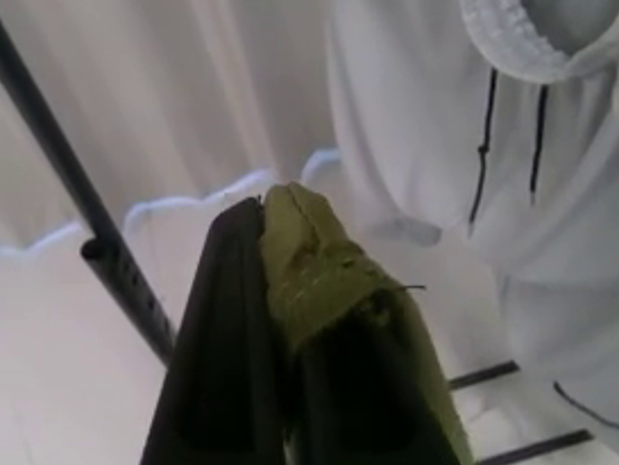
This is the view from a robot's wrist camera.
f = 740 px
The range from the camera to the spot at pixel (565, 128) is 2 ft.
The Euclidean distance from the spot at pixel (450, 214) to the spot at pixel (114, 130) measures 3 ft.
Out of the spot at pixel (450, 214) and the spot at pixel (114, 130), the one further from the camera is the spot at pixel (114, 130).
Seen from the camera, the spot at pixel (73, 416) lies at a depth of 5 ft.
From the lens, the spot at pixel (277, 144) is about 5 ft away.
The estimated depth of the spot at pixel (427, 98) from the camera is 2 ft.
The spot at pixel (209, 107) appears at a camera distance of 5 ft.
